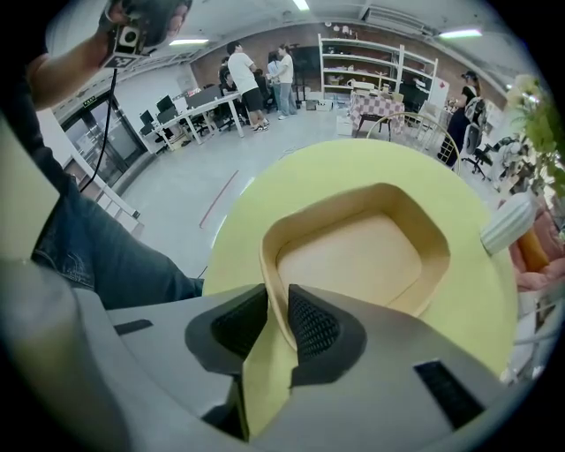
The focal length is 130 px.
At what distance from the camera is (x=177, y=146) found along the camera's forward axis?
2.886m

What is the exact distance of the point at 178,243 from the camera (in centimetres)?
114.0

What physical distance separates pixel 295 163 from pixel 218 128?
4066 millimetres

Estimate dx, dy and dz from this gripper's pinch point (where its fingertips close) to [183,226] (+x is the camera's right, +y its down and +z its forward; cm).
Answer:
(-99.7, 0.6, 114.1)

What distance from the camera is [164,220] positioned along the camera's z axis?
4.470 ft

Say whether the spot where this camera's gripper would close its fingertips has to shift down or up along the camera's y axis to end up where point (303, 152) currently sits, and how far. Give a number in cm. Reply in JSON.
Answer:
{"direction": "up", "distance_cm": 20.5}

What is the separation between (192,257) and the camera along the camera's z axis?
1037 millimetres

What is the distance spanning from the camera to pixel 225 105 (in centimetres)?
267.5

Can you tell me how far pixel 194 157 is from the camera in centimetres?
220.4

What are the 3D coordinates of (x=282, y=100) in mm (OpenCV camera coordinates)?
(100, -2793, 2468)

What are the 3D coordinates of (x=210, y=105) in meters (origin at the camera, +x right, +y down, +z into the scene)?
(-1.167, -2.008, 1.741)

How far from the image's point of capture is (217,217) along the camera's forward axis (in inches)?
48.79

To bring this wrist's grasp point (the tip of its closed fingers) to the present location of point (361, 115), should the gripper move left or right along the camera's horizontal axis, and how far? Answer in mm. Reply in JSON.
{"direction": "right", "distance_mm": 1171}

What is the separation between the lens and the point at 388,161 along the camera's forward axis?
0.217 metres

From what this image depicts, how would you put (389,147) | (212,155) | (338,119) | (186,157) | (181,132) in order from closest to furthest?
(389,147) < (338,119) < (212,155) < (186,157) < (181,132)

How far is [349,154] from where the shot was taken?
0.805 ft

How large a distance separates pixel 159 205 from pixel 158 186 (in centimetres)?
67.2

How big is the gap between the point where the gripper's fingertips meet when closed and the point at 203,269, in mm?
1098

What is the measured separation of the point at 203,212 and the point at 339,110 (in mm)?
3910

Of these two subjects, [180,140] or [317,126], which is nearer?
[317,126]

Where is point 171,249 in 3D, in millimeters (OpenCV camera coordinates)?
(-1053, 284, 1109)

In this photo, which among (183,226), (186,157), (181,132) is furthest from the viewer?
(181,132)

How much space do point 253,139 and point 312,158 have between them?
7.614 feet

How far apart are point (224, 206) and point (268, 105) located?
3.975 metres

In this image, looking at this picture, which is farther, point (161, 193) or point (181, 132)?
point (181, 132)

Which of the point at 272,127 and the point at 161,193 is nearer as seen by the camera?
the point at 161,193

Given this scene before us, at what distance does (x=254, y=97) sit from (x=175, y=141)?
8.326 ft
